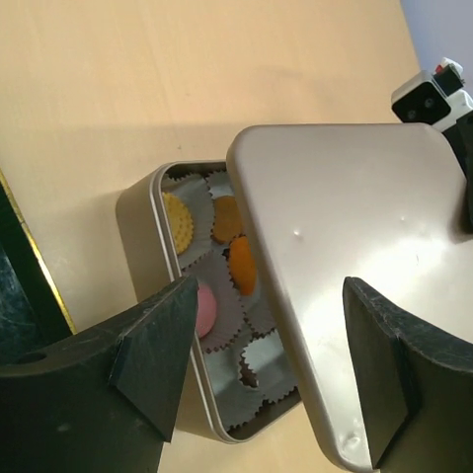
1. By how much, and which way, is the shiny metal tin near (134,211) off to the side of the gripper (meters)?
Best guess: 0.091 m to the left.
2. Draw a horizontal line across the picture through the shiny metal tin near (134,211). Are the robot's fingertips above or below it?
The robot's fingertips appear below the shiny metal tin near (134,211) in the picture.
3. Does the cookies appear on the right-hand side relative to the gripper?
Nope.
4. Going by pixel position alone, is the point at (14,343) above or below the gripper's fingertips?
The point at (14,343) appears below the gripper's fingertips in the picture.
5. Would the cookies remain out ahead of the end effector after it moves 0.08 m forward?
Yep.
